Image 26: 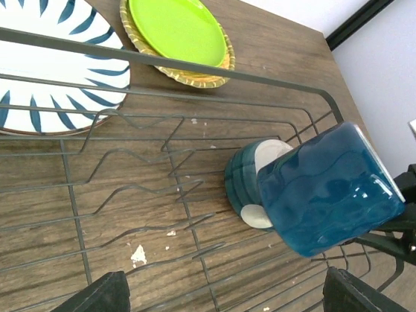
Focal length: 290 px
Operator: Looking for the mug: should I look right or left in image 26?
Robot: right
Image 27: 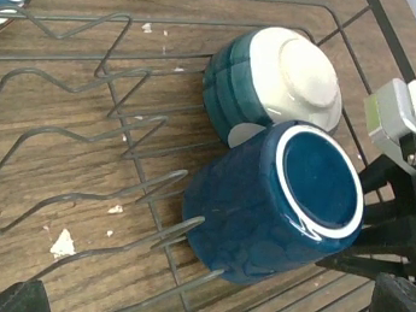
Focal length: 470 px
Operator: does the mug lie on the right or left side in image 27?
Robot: right
